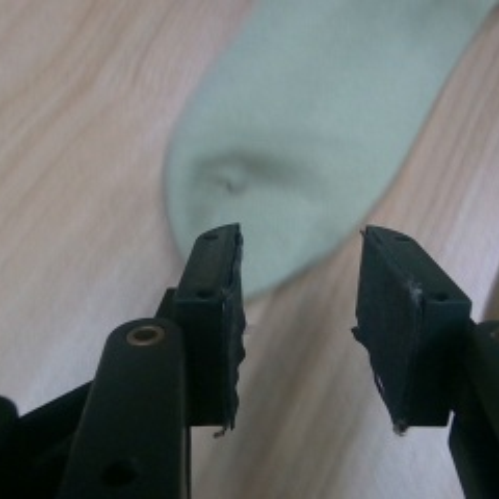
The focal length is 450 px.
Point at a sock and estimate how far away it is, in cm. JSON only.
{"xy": [312, 98], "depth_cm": 16.2}
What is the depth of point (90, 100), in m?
0.167
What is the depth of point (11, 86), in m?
0.171
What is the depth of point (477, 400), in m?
0.068
